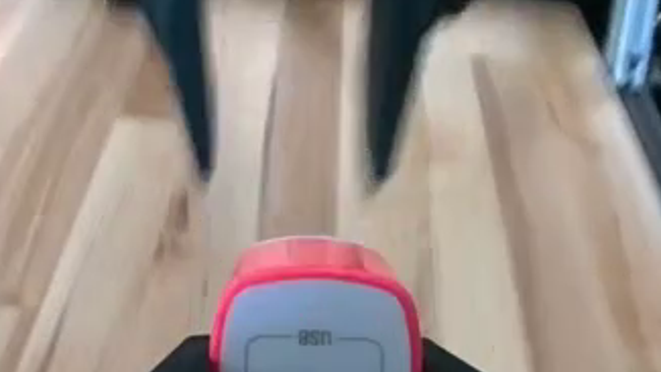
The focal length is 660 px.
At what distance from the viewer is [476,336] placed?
31.0 centimetres

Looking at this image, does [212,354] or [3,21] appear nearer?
[212,354]

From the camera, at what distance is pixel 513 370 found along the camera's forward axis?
299 millimetres

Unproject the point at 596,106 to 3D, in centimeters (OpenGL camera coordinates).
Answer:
(17.2, 5.0, -46.7)

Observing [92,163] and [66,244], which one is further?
[92,163]

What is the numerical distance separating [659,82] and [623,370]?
36.0cm

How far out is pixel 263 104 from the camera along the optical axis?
416 mm

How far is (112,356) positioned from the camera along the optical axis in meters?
0.268

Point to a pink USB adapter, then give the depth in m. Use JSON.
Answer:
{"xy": [316, 354], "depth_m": 0.089}

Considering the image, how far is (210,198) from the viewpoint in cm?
34.8

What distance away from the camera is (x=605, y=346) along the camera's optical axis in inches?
12.52

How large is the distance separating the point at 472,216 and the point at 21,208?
239 mm

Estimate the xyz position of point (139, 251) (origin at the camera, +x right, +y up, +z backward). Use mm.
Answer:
(-94, -32, -314)

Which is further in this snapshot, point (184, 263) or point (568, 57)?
point (568, 57)

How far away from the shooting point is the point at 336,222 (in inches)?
13.76

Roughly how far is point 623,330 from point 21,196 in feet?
1.003

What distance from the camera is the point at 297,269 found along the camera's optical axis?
90mm

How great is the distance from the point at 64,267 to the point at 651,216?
0.319 metres
